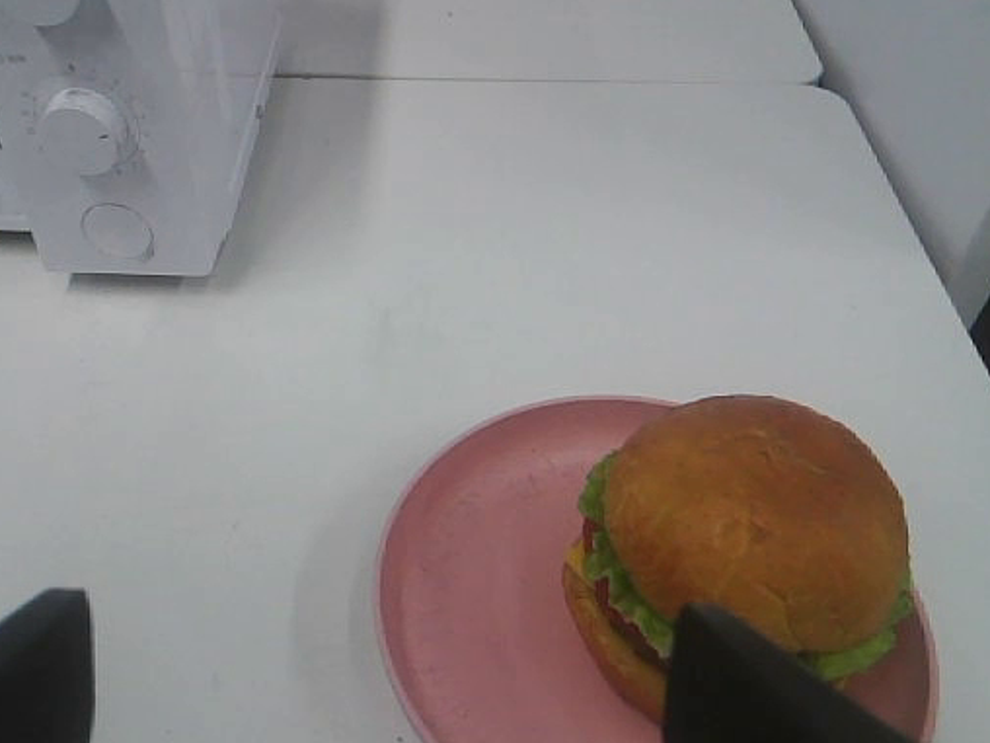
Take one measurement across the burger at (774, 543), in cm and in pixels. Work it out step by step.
Real size ≈ 11.0 cm
Endpoints: (565, 581), (904, 521)
Size in pixels = √((904 - 565)² + (581 - 521)²) = 344 px
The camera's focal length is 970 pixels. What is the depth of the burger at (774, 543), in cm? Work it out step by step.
Depth = focal length · real size / size in pixels = 970 · 11.0 / 344 = 31.0 cm
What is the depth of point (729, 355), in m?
0.489
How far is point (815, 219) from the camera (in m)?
0.558
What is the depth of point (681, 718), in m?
0.126
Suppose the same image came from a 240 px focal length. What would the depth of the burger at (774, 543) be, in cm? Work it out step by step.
Depth = focal length · real size / size in pixels = 240 · 11.0 / 344 = 7.7 cm
